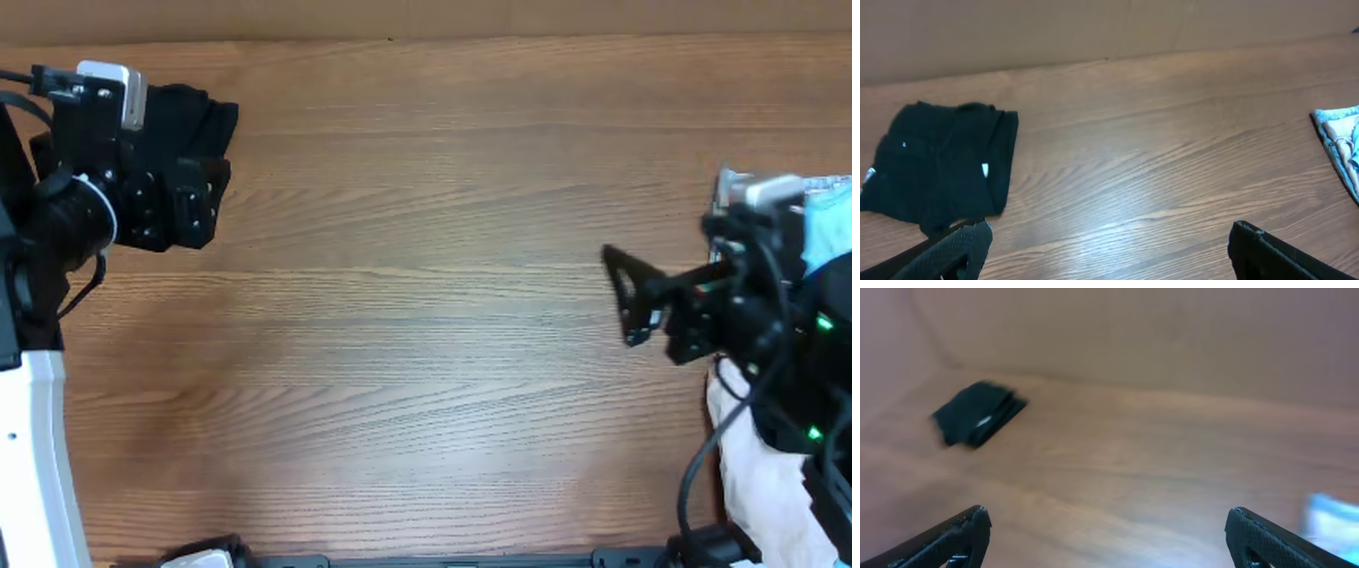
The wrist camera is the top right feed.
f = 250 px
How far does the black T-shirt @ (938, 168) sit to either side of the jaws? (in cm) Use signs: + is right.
-27.5

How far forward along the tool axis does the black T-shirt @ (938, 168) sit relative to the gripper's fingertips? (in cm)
26.9

